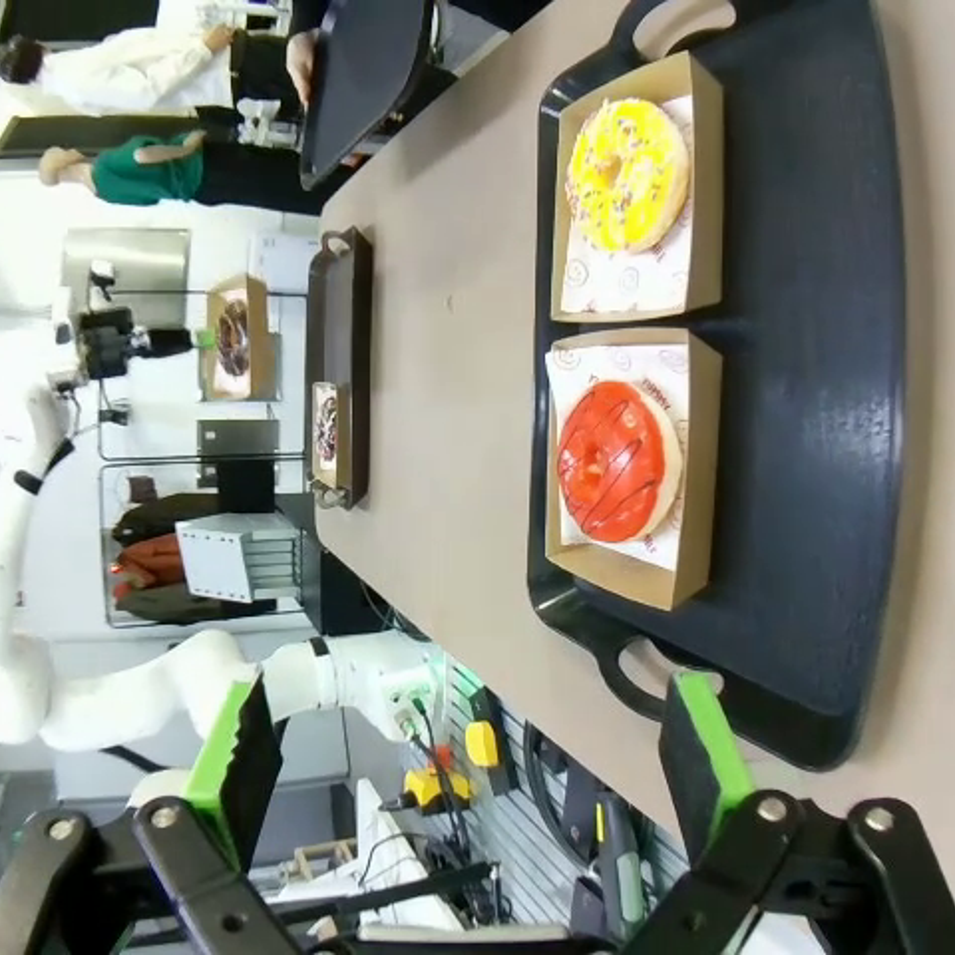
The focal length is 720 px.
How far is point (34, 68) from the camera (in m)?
1.919
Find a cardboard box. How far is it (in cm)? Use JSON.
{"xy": [673, 78], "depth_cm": 33.9}
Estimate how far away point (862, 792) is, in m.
0.282
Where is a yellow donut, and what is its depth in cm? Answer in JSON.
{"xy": [629, 168], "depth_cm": 37.4}
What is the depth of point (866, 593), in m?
0.284
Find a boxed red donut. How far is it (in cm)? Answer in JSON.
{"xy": [633, 442], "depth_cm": 38.9}
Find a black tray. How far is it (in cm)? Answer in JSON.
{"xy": [804, 329], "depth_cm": 31.0}
